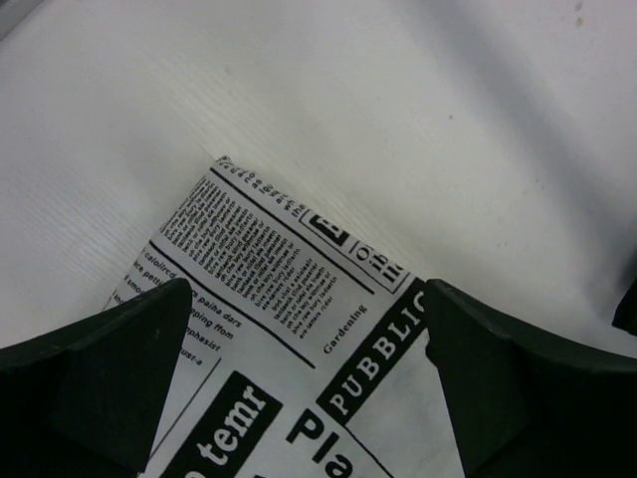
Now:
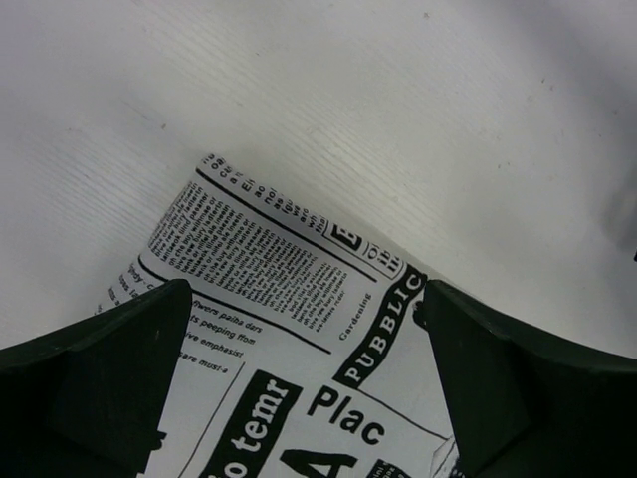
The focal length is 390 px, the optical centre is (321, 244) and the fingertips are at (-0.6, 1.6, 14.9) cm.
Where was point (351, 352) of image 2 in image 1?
[337, 371]
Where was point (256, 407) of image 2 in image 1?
[230, 415]
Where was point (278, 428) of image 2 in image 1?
[250, 445]
